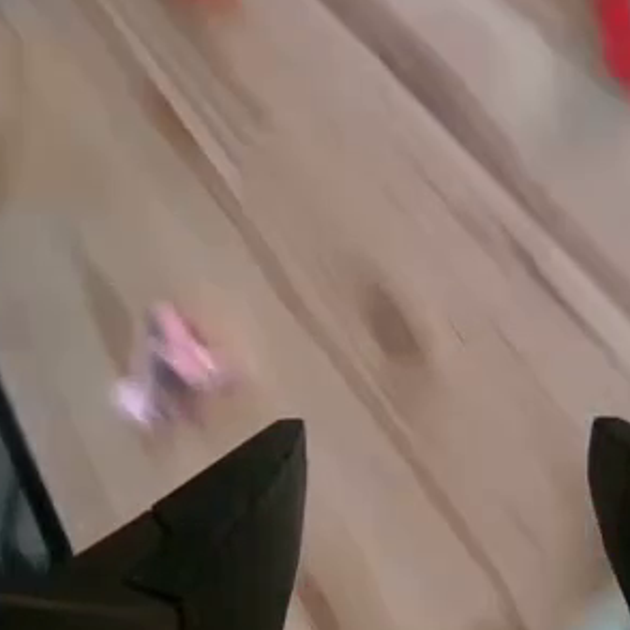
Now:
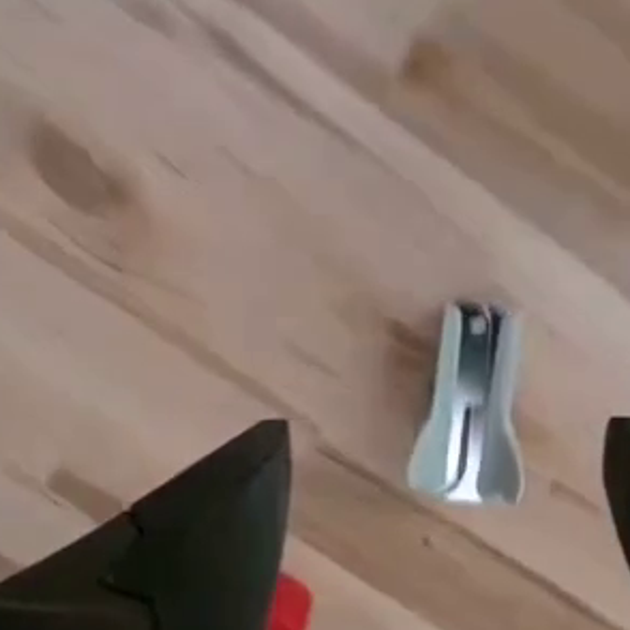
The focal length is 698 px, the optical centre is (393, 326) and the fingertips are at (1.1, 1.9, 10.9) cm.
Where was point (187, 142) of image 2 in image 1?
[474, 320]
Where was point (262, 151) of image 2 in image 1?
[528, 337]
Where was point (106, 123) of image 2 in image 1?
[420, 296]
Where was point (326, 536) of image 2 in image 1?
out of view
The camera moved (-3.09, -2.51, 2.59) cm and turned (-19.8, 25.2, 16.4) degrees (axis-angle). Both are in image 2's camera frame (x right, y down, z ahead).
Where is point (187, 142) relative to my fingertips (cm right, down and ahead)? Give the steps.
Match in image 1: (474, 320)
Lens distortion: small
Without the rotation = (474, 320) rotated by (19.8, -25.2, -16.4) degrees = (110, 82)
Parallax in x = 110 − 187 = -77 px
Pixels from centre = 110 − 393 = -283 px
Depth = (focal length × move right − pixels from centre × move ahead) / parallax = (698 × (-3.09) − (-283) × 2.59) / (-77) = (-2156.82 − (-732.97)) / (-77) = -1423.85 / (-77) = 18.5 cm
Right of the camera = (x − centre x) × depth / focal length = (187 − 393) × 18.5 / 698 = -5.5 cm
Down from the camera = (y − centre y) × depth / focal length = (142 − 326) × 18.5 / 698 = -4.9 cm
Offset = (right, down, depth) − fingertips = (-5.5, -4.9, 18.5) − (1.1, 1.9, 10.9) = (-6.6, -6.8, 7.6) cm
Between the fingers? no
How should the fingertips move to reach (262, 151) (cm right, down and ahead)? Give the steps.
Match in image 1: (528, 337)
Lens distortion: small
Without the rotation = (528, 337) rotated by (19.8, -25.2, -16.4) degrees = (175, 89)
Parallax in x = 175 − 262 = -87 px
Pixels from centre = 175 − 393 = -218 px
Depth = (focal length × move right − pixels from centre × move ahead) / parallax = (698 × (-3.09) − (-218) × 2.59) / (-87) = (-2156.82 − (-564.62)) / (-87) = -1592.2 / (-87) = 18.3 cm
Right of the camera = (x − centre x) × depth / focal length = (262 − 393) × 18.3 / 698 = -3.4 cm
Down from the camera = (y − centre y) × depth / focal length = (151 − 326) × 18.3 / 698 = -4.6 cm
Offset = (right, down, depth) − fingertips = (-3.4, -4.6, 18.3) − (1.1, 1.9, 10.9) = (-4.5, -6.5, 7.4) cm
Between the fingers? no
